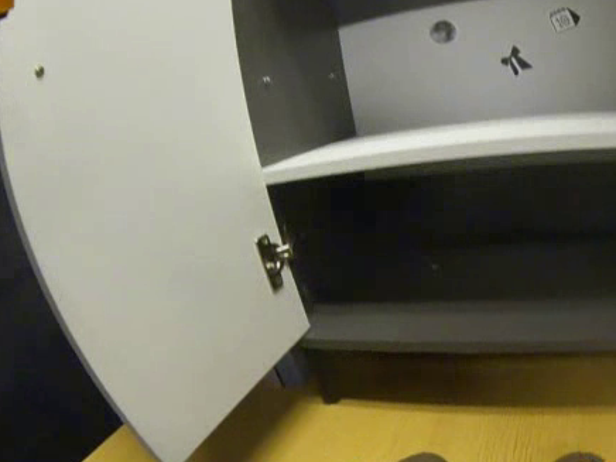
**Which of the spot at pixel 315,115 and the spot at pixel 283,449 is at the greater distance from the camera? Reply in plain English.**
Between the spot at pixel 283,449 and the spot at pixel 315,115, the one that lies farther from the camera is the spot at pixel 315,115.

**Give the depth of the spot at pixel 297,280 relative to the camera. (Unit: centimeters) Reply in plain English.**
Seen from the camera, the spot at pixel 297,280 lies at a depth of 52.2 centimeters.

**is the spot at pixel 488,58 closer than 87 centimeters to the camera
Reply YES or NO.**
YES

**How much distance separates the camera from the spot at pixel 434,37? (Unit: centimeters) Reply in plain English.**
Seen from the camera, the spot at pixel 434,37 lies at a depth of 58.0 centimeters.

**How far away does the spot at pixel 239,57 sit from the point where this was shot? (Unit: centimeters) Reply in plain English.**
The z-distance from the camera to the spot at pixel 239,57 is 46.1 centimeters.

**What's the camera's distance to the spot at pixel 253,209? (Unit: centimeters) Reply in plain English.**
The picture puts the spot at pixel 253,209 at a depth of 47.1 centimeters.

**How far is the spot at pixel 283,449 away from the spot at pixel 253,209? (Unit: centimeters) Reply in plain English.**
distance from the spot at pixel 283,449 to the spot at pixel 253,209 is roughly 29.6 centimeters

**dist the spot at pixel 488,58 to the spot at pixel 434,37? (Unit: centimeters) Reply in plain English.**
In the real scene, the spot at pixel 488,58 and the spot at pixel 434,37 are separated by 8.6 centimeters, point to point.

